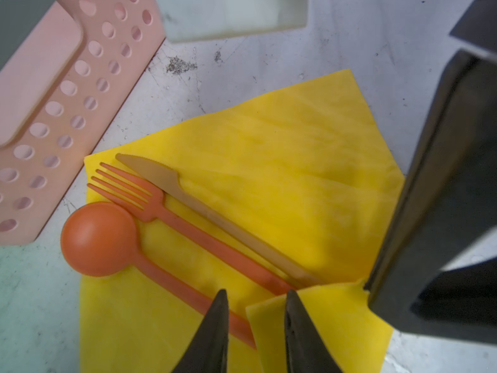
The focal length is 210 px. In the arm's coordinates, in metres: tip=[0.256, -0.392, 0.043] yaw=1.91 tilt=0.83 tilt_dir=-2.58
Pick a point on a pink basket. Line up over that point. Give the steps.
Pink basket: at (15, 178)
Where the gripper would land: (259, 302)
Gap right in the picture ≈ -0.144 m
Gap up in the picture ≈ 0.061 m
Picture right, in the arm's axes = (cos(yaw), sin(yaw)) = (cos(1.91), sin(1.91)) = (-0.333, 0.943)
Picture up, in the arm's axes = (-sin(yaw), cos(yaw)) = (-0.943, -0.333)
Move = gap right · picture right + gap up · picture up = -0.144 · (-0.333, 0.943) + 0.061 · (-0.943, -0.333) = (-0.010, -0.156) m
New position = tip + move = (0.256, -0.392) + (-0.010, -0.156) = (0.246, -0.548) m
Length of the move = √((-0.010)² + (-0.156)²) = 0.156 m
Lined up before the move (within 0.02 m)? 0.156 ≥ 0.02, so no
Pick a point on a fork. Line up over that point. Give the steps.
Fork: at (150, 209)
Where the gripper would land: (259, 302)
Gap right in the picture ≈ -0.073 m
Gap up in the picture ≈ 0.046 m
Picture right, in the arm's axes = (cos(yaw), sin(yaw)) = (cos(1.91), sin(1.91)) = (-0.333, 0.943)
Picture up, in the arm's axes = (-sin(yaw), cos(yaw)) = (-0.943, -0.333)
Move = gap right · picture right + gap up · picture up = -0.073 · (-0.333, 0.943) + 0.046 · (-0.943, -0.333) = (-0.019, -0.084) m
New position = tip + move = (0.256, -0.392) + (-0.019, -0.084) = (0.237, -0.476) m
Length of the move = √((-0.019)² + (-0.084)²) = 0.086 m
Lined up before the move (within 0.02 m)? 0.086 ≥ 0.02, so no
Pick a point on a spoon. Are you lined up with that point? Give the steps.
Spoon: at (99, 234)
Where the gripper would land: (259, 302)
Gap right in the picture ≈ -0.094 m
Gap up in the picture ≈ 0.031 m
Picture right, in the arm's axes = (cos(yaw), sin(yaw)) = (cos(1.91), sin(1.91)) = (-0.333, 0.943)
Picture up, in the arm's axes = (-sin(yaw), cos(yaw)) = (-0.943, -0.333)
Move = gap right · picture right + gap up · picture up = -0.094 · (-0.333, 0.943) + 0.031 · (-0.943, -0.333) = (0.002, -0.099) m
New position = tip + move = (0.256, -0.392) + (0.002, -0.099) = (0.258, -0.491) m
Length of the move = √(0.002² + (-0.099)²) = 0.099 m
Lined up (within 0.02 m)? 0.099 ≥ 0.02, so no
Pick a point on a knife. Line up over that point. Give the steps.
Knife: at (154, 171)
Where the gripper would land: (259, 302)
Gap right in the picture ≈ -0.074 m
Gap up in the picture ≈ 0.071 m
Picture right, in the arm's axes = (cos(yaw), sin(yaw)) = (cos(1.91), sin(1.91)) = (-0.333, 0.943)
Picture up, in the arm's axes = (-sin(yaw), cos(yaw)) = (-0.943, -0.333)
Move = gap right · picture right + gap up · picture up = -0.074 · (-0.333, 0.943) + 0.071 · (-0.943, -0.333) = (-0.042, -0.093) m
New position = tip + move = (0.256, -0.392) + (-0.042, -0.093) = (0.214, -0.485) m
Length of the move = √((-0.042)² + (-0.093)²) = 0.102 m
Lined up before the move (within 0.02 m)? 0.102 ≥ 0.02, so no
